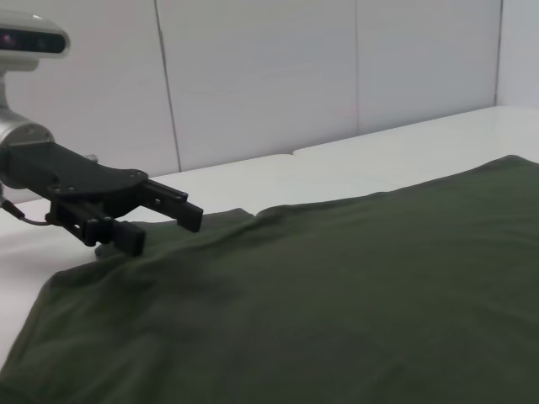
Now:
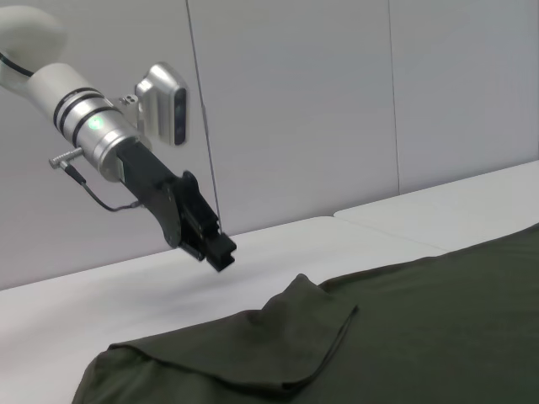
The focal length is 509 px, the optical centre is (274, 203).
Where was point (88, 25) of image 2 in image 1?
out of view
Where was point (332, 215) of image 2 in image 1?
[291, 152]
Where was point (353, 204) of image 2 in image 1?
[313, 142]
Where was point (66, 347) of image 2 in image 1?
[21, 269]
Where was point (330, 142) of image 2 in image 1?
[292, 78]
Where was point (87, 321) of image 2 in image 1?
[42, 246]
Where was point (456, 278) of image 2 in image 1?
[405, 209]
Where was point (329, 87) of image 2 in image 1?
[293, 20]
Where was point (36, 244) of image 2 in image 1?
out of view
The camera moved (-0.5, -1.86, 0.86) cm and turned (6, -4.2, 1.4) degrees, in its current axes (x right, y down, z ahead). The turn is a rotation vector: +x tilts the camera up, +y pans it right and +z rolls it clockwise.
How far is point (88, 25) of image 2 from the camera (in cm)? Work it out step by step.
In image 1: out of view, so can't triangulate
Depth by eye ≈ 73.9 cm
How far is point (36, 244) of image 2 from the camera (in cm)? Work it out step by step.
In image 1: out of view, so can't triangulate
Depth by eye ≈ 75.2 cm
